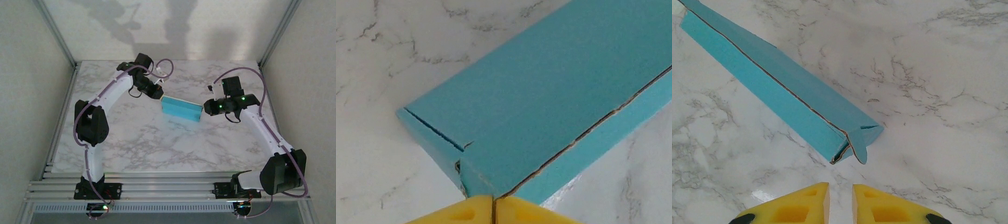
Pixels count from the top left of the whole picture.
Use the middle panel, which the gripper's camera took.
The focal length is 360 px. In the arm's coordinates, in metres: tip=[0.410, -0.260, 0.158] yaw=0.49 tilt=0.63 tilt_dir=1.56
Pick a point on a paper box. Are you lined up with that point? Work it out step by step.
Paper box: at (595, 77)
Going straight down, the gripper lands at: (470, 194)
Error right in the image ≈ 0.045 m
Error up in the image ≈ 0.040 m
Image right, in the arm's axes = (cos(yaw), sin(yaw)) = (cos(0.49), sin(0.49)) = (0.882, 0.471)
Image up, in the arm's axes = (-sin(yaw), cos(yaw)) = (-0.471, 0.882)
Move = error right × image right + error up × image up = 0.045 × (0.882, 0.471) + 0.040 × (-0.471, 0.882) = (0.021, 0.056) m
New position = tip + move = (0.410, -0.260) + (0.021, 0.056) = (0.431, -0.204) m
Length of the move = √(0.021² + 0.056²) = 0.060 m
Lined up (within 0.02 m)? 0.060 ≥ 0.02, so no
